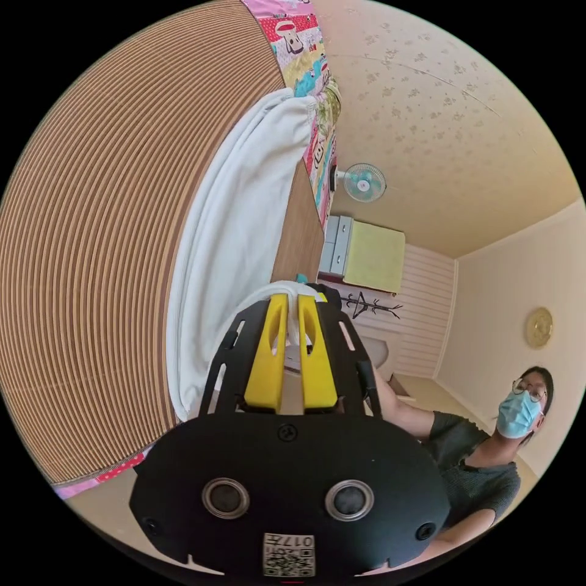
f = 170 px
How far away from the viewer does the surface at (298,429) sit in meters?
=> 0.05 m
How far away from the viewer does the surface at (384,348) sit?
1. 6.38 m
2. 3.96 m
3. 2.45 m
=> 3. 2.45 m
How far away from the viewer does the surface at (424,176) sit?
1. 0.98 m
2. 1.72 m
=> 1. 0.98 m
How far away from the viewer does the surface at (367,336) sit?
1. 1.25 m
2. 9.68 m
3. 2.48 m
4. 4.90 m
=> 3. 2.48 m
How far away from the viewer does the surface at (351,268) sit?
1. 2.16 m
2. 0.88 m
3. 1.38 m
=> 1. 2.16 m
How far away from the viewer does the surface at (232,394) sit?
1. 0.26 m
2. 0.13 m
3. 0.06 m
=> 3. 0.06 m
